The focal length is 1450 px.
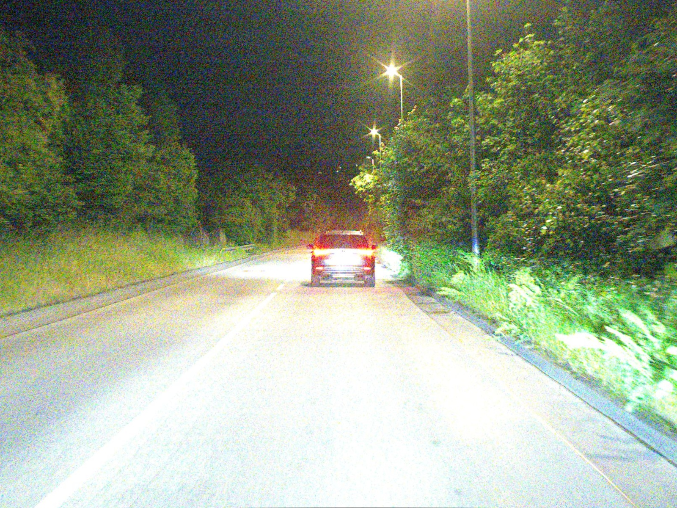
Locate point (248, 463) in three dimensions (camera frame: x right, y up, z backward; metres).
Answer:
(-0.59, -1.37, -9.53)

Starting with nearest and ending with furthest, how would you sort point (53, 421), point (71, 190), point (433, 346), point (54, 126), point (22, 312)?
point (53, 421) → point (433, 346) → point (22, 312) → point (54, 126) → point (71, 190)

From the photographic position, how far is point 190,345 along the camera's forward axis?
1955 cm

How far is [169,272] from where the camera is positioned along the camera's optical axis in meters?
44.2

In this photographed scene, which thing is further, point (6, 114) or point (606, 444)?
point (6, 114)

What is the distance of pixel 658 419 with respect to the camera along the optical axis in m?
10.8

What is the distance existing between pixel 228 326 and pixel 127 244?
22757 millimetres

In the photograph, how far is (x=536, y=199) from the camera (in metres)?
24.7

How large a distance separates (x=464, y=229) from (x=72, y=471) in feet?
70.0

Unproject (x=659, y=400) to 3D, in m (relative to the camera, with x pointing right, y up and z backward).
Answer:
(2.43, -1.10, -10.95)

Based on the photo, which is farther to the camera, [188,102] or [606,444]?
[188,102]

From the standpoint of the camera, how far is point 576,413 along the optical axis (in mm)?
12434

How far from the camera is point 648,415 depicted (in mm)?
11154

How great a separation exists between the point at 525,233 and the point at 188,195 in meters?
33.6

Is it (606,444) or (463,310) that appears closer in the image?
(606,444)

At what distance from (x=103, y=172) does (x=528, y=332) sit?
2326cm

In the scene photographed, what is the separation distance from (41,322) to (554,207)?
8812mm

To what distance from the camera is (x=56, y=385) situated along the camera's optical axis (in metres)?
14.3

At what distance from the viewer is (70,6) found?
40536 millimetres

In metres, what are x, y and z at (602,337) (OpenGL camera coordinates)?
(2.52, -0.79, -13.82)

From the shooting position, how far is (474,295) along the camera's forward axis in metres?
26.3

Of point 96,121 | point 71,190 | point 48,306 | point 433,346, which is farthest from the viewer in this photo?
point 96,121

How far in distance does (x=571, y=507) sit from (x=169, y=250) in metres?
45.4
